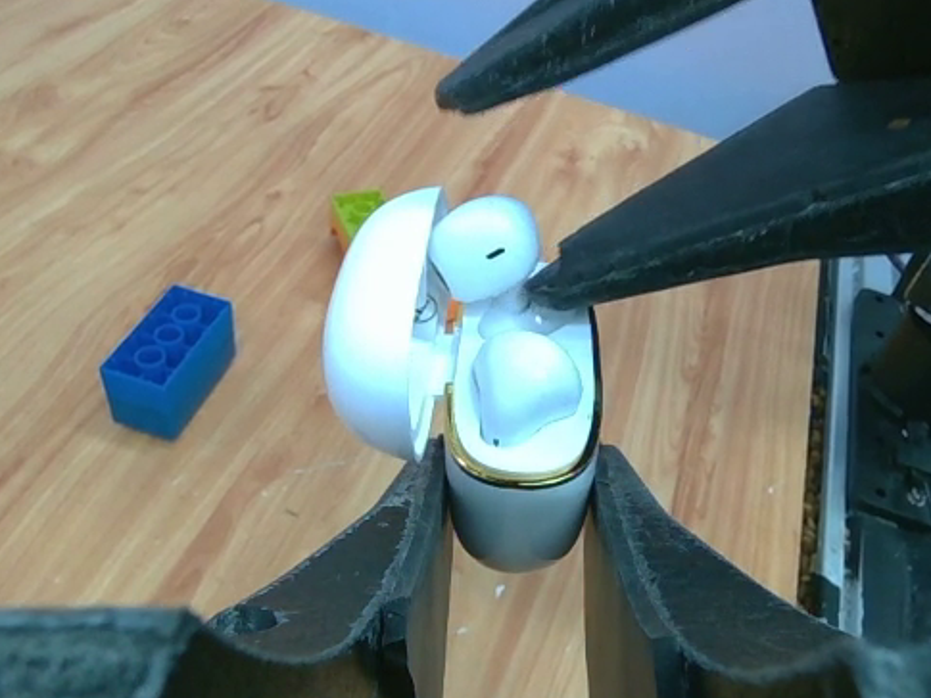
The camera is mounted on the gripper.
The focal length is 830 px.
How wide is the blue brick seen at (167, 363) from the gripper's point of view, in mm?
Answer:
approximately 45 mm
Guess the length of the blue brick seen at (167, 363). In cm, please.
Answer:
approximately 7.4 cm
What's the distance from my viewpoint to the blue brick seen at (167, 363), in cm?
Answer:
approximately 39.1 cm
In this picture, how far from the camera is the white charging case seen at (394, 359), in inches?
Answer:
approximately 4.2 in
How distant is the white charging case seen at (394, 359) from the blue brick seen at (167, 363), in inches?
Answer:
approximately 12.7 in
